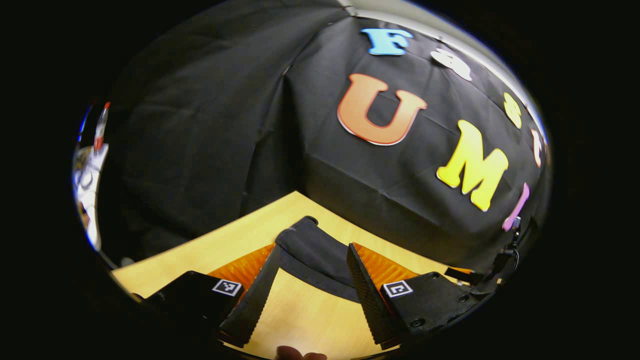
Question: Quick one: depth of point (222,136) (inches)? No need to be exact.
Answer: I'd estimate 21 inches.

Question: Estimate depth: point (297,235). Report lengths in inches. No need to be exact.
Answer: Approximately 16 inches.

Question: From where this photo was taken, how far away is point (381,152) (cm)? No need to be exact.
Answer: Around 51 centimeters.

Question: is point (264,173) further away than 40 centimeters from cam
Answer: Yep.

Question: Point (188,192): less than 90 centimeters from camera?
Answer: Yep.

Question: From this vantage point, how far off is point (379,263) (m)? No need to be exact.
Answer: That's 0.10 meters.

